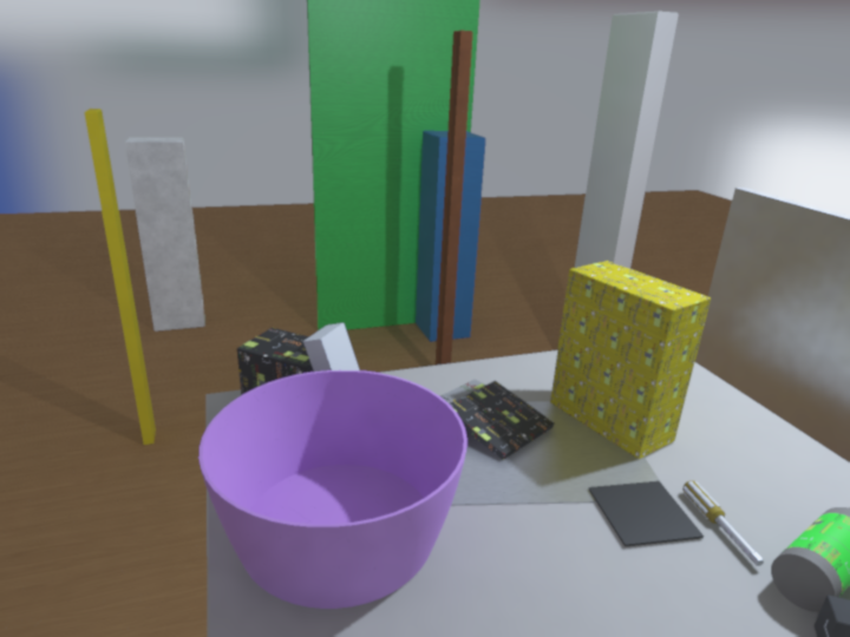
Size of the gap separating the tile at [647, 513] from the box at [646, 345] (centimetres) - 4.4 centimetres
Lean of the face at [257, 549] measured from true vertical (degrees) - 11°
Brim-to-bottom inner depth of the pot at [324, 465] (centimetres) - 11.2 centimetres
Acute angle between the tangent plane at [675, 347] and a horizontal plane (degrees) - 90°
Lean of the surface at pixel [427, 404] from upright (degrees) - 7°
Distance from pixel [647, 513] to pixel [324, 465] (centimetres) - 36.4 centimetres
